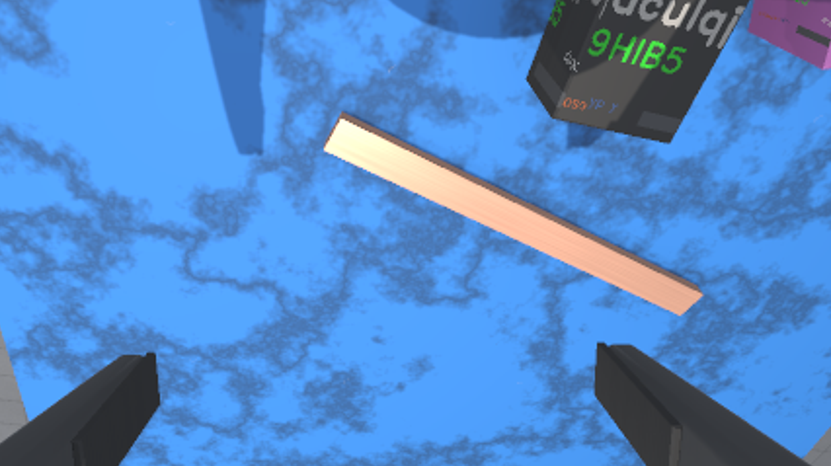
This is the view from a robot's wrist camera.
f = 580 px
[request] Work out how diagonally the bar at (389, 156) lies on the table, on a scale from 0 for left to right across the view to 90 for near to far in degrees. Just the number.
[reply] 31
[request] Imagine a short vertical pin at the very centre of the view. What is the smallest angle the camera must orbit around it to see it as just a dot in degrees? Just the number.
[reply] 36
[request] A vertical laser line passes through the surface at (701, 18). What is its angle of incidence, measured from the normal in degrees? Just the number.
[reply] 0
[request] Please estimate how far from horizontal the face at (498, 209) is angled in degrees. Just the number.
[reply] 1
